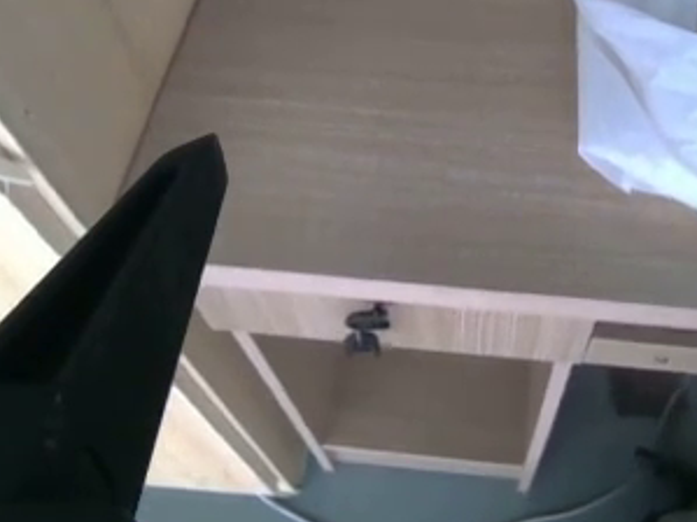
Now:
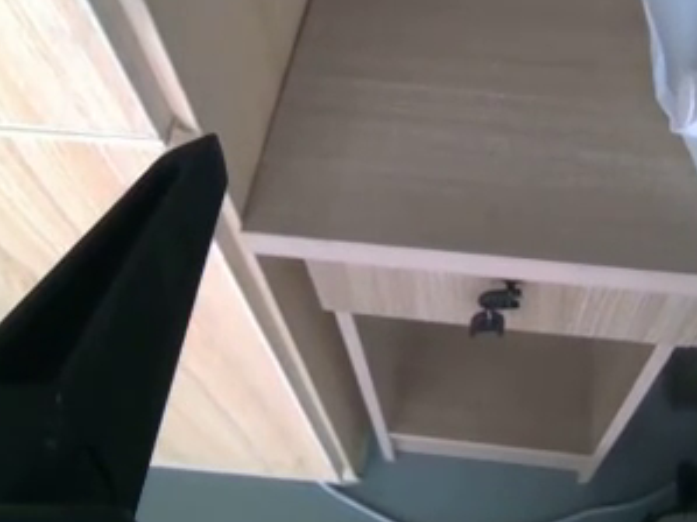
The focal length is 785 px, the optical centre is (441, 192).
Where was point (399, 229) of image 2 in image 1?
[259, 251]
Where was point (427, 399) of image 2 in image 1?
[360, 412]
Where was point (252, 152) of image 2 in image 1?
[116, 174]
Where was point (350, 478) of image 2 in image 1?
[288, 490]
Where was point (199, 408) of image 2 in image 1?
hidden
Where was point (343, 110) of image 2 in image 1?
[215, 128]
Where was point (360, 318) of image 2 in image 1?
[257, 336]
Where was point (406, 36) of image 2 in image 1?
[286, 50]
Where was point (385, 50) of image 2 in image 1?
[264, 65]
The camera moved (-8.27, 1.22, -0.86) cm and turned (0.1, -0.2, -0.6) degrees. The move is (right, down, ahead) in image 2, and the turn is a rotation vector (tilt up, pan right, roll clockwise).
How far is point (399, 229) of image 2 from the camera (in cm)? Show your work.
Match in image 1: (259, 251)
Lens distortion: small
Without the rotation = (259, 251) rotated by (-0.1, 0.2, 0.6) degrees = (261, 250)
Disparity in x = 261 - 399 = -138 px
Pixels from centre = 261 - 441 = -180 px
Depth = (focal length * move right - pixels from centre * move ahead) / disparity = (785 * (-8.27) - (-180) * (-0.86)) / (-138) = (-6491.95 - 154.8) / (-138) = -6646.75 / (-138) = 48.2 cm
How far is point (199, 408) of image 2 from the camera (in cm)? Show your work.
Match in image 1: hidden, so can't triangulate
Depth: about 76.8 cm
